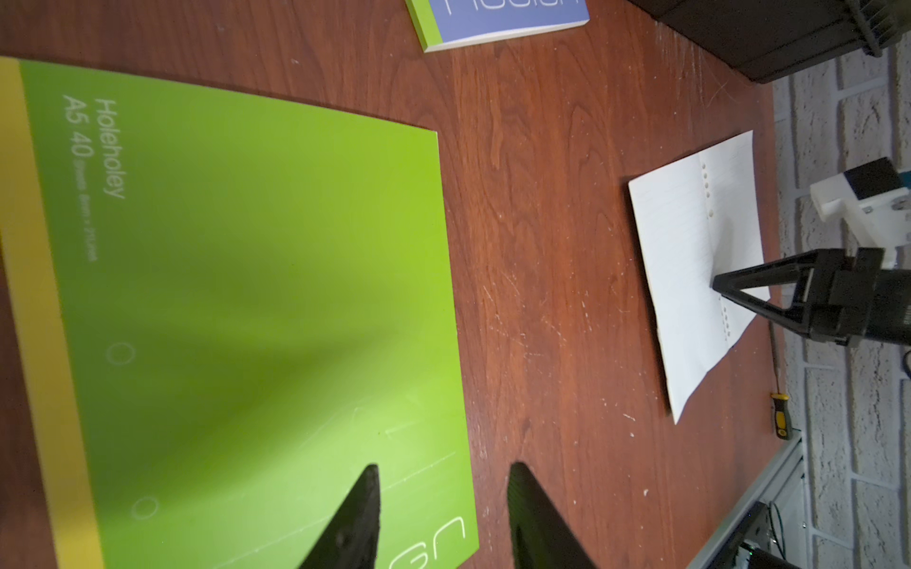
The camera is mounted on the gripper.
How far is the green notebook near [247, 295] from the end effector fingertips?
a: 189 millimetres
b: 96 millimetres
b
